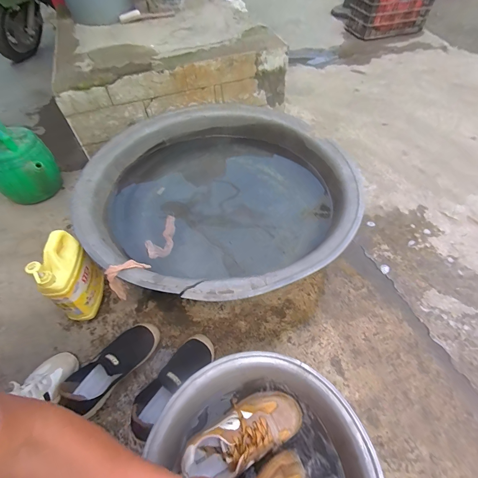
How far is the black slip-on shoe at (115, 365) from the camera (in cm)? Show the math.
Edge pixels: (152, 324), (67, 409)
Actual size parallel to the image plane ≈ 28.7 cm
Size in the image = √((152 - 67)² + (409 - 324)²) = 120 px
Focal length ≈ 290 px
Distance from the camera = focal length × actual size / size in the image = 290 × 28.7 / 120 = 69.4 cm
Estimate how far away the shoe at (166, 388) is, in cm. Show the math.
Edge pixels: (208, 338), (131, 431)
Actual size parallel to the image plane ≈ 28.0 cm
Size in the image = √((208 - 131)² + (431 - 338)²) = 121 px
Distance from the camera = focal length × actual size / size in the image = 290 × 28.0 / 121 = 67.1 cm
